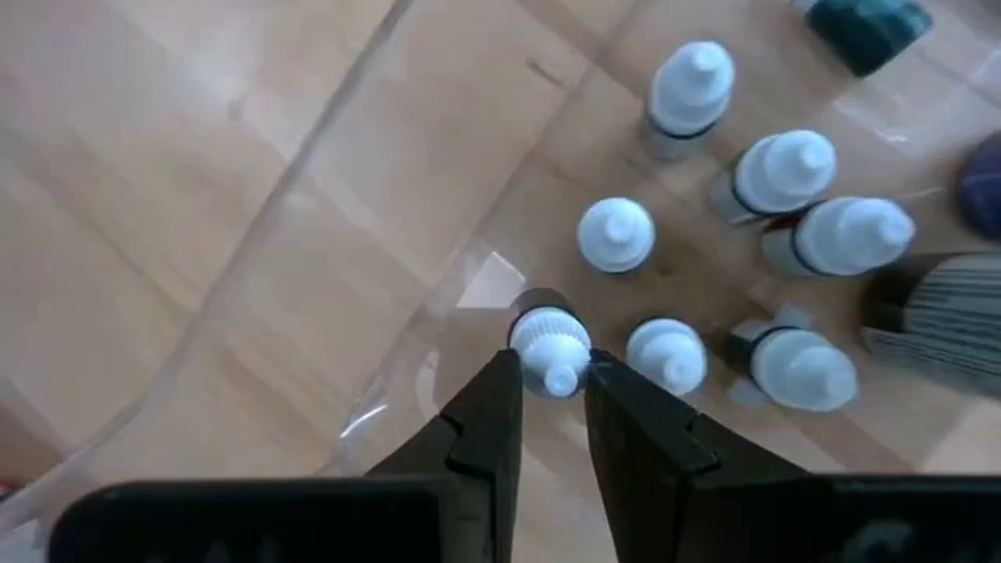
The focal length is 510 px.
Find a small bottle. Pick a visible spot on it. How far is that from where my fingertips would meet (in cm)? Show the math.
Where the fingertips would meet: pixel (552, 369), depth ≈ 10.9 cm
Small bottle: pixel (839, 240), depth ≈ 10.8 cm
Forward = object depth − fingertip depth = 10.8 − 10.9 = -0.1 cm
Right of the fingertips ≈ 6.2 cm
Down from the fingertips ≈ -2.8 cm
Total distance = √(forward² + right² + down²) = √((-0.1)² + 6.2² + (-2.8)²) = 6.8 cm
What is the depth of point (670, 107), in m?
0.115
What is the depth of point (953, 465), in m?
0.143
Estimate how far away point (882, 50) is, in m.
0.134
